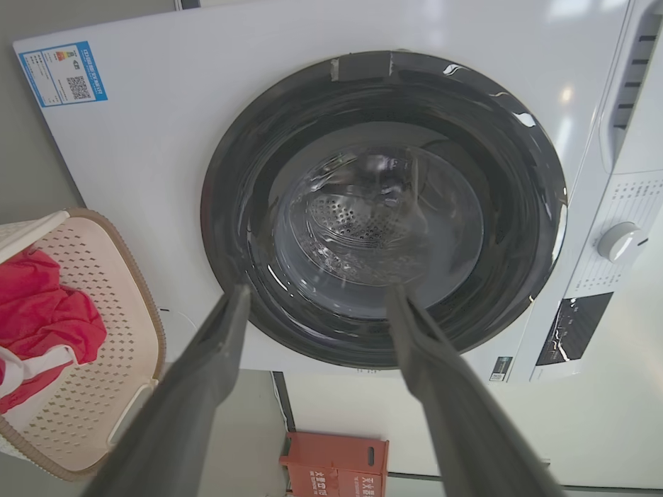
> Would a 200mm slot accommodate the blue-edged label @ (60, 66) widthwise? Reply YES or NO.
YES
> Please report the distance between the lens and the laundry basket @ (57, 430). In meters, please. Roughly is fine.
0.44m
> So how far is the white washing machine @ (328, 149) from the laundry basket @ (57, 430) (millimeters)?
511mm
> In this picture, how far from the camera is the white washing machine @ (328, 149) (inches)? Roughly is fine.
17in
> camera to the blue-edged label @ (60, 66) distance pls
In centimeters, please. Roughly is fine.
42cm
